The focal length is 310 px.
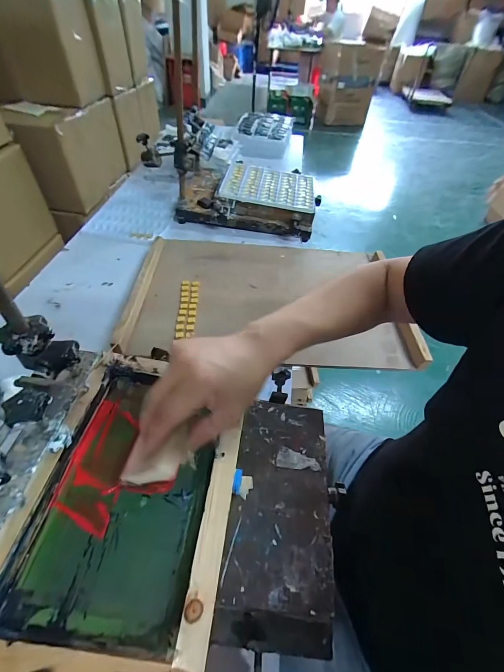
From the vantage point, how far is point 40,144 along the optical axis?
106.6 cm

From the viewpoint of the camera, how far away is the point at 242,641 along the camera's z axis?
317 mm

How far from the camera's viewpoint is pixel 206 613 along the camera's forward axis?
0.254 metres

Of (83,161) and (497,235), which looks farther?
(83,161)

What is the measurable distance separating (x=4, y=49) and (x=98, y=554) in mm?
1539

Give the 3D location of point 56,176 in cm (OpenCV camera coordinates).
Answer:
(-74.8, -60.9, 116.5)

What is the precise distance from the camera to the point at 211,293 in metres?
0.681

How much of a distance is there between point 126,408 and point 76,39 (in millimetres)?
1446

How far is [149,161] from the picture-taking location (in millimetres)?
874

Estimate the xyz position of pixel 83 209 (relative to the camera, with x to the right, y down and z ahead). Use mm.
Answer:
(-726, -545, 1315)

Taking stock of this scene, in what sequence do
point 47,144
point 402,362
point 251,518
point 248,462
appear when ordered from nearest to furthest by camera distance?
point 251,518 → point 248,462 → point 402,362 → point 47,144

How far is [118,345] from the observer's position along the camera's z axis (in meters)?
0.552

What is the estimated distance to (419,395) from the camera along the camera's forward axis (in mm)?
1240

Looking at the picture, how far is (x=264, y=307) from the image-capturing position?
2.247 ft

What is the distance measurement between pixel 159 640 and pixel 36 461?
18.8 cm

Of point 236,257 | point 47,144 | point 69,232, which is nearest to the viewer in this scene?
point 236,257

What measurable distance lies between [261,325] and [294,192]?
2.285ft

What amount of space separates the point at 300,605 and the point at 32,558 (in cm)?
26.4

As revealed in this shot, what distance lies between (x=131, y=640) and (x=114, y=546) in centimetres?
7.3

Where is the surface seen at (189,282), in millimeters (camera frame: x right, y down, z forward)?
(-143, -123, 703)

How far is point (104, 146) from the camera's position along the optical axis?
1.353 m

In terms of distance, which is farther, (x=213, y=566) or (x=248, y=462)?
(x=248, y=462)
